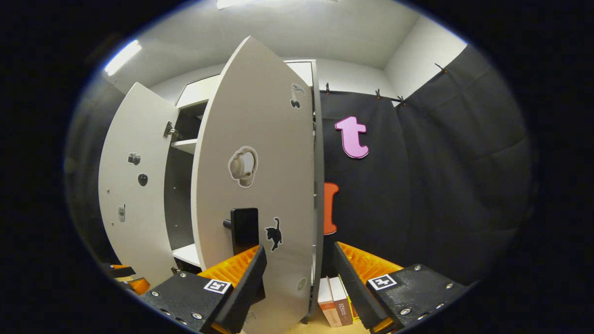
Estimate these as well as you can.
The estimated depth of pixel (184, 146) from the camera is 459 mm.
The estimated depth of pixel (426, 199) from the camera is 635 mm.
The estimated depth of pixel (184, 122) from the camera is 486 mm.
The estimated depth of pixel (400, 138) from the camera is 823 mm.
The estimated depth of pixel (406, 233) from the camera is 677 mm.
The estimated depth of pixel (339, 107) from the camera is 903 mm.
